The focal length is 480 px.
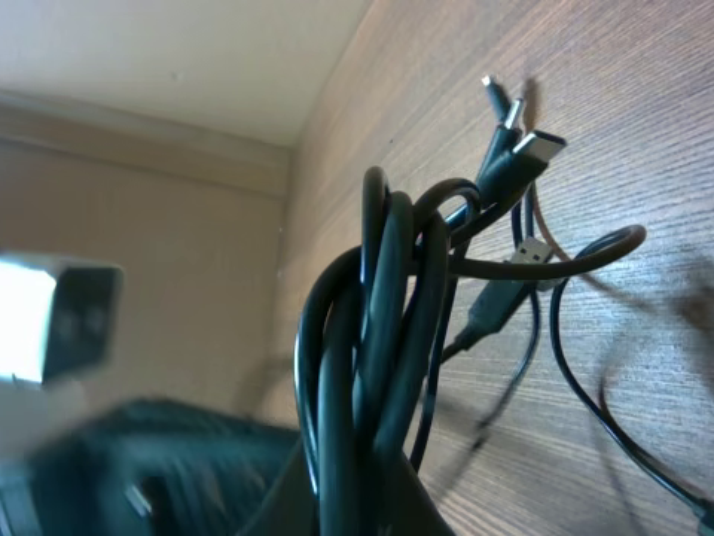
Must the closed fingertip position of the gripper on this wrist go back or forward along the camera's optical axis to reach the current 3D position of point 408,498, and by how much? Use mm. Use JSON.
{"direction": "back", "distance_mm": 32}

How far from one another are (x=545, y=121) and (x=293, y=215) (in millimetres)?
681

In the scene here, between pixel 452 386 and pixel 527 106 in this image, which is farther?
pixel 452 386

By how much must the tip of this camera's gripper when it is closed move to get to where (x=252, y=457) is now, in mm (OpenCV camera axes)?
(-34, 29, 66)

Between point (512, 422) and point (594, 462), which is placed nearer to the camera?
point (594, 462)

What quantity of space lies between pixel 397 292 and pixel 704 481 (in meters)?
0.14

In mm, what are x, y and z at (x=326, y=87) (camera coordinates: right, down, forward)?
(-49, -292, 777)

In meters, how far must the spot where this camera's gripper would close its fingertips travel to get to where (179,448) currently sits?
0.09

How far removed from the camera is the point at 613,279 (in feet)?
0.65

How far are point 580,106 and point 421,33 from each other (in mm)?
245

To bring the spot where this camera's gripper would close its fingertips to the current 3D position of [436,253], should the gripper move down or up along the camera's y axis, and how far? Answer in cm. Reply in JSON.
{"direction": "up", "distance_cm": 3.7}

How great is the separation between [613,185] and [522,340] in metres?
0.09

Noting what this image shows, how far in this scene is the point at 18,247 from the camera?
861 millimetres

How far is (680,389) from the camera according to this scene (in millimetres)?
164

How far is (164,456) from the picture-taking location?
15.4cm

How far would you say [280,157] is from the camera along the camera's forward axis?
39.70 inches

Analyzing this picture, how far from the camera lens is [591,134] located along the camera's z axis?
219 millimetres

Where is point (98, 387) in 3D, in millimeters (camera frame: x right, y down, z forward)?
(-471, 218, 870)

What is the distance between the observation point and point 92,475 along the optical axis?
0.15 metres

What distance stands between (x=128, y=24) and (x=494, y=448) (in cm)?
74.4

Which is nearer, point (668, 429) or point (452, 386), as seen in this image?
point (668, 429)

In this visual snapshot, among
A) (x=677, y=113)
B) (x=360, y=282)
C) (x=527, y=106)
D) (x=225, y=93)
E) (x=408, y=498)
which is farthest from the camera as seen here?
(x=225, y=93)

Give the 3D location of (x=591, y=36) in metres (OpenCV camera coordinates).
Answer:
(0.111, -0.110, 0.228)

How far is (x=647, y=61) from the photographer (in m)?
0.20

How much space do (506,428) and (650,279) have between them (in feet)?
0.35

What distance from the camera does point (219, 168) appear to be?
3.196 ft

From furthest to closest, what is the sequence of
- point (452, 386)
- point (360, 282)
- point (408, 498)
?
point (452, 386)
point (360, 282)
point (408, 498)
